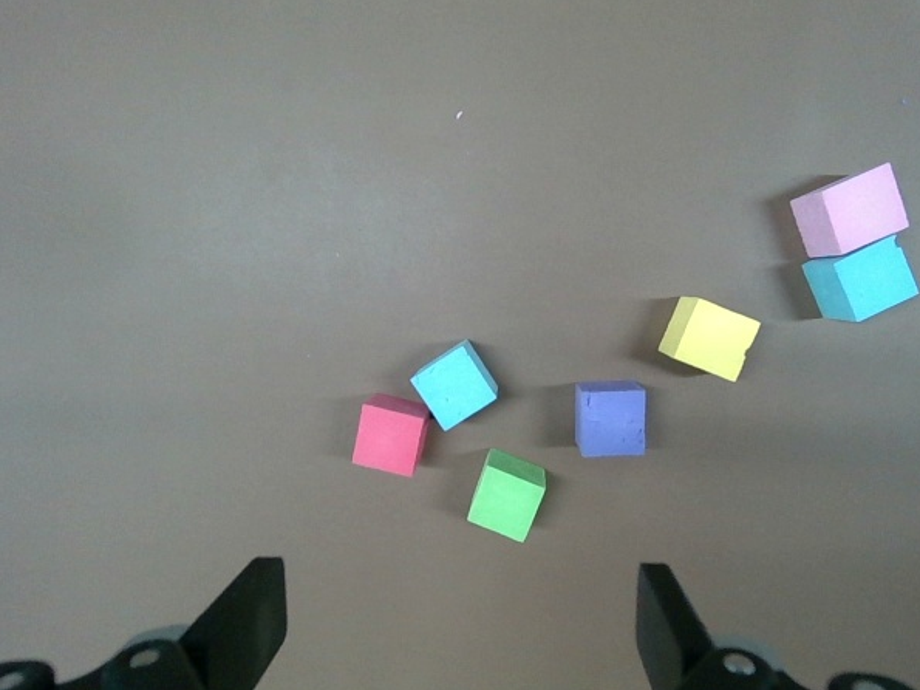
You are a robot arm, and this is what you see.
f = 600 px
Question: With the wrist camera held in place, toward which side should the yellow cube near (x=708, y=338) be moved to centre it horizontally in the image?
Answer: left

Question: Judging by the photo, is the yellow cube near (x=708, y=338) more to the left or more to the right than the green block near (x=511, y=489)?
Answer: right

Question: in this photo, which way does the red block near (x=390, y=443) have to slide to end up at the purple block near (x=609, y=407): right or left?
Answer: right

